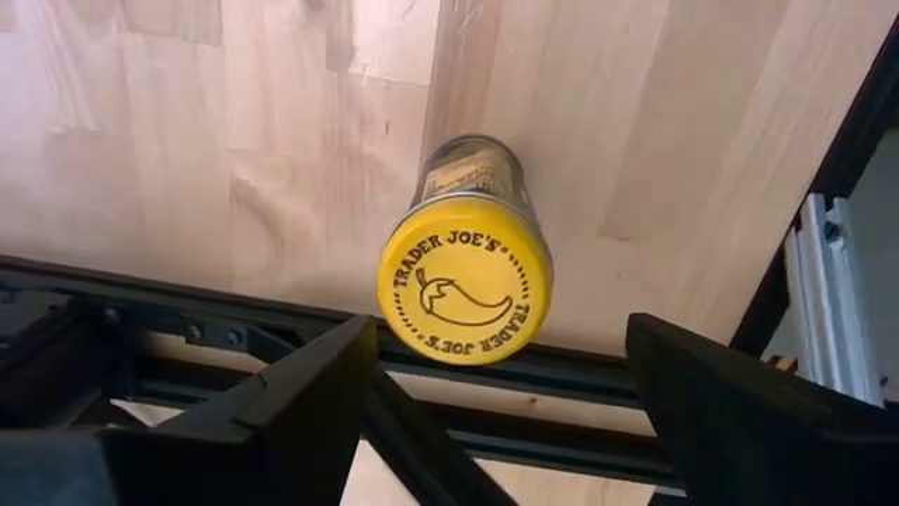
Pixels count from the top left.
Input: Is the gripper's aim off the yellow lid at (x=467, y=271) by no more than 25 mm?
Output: yes
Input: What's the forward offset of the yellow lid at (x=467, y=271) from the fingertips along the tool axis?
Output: around 1.7 cm
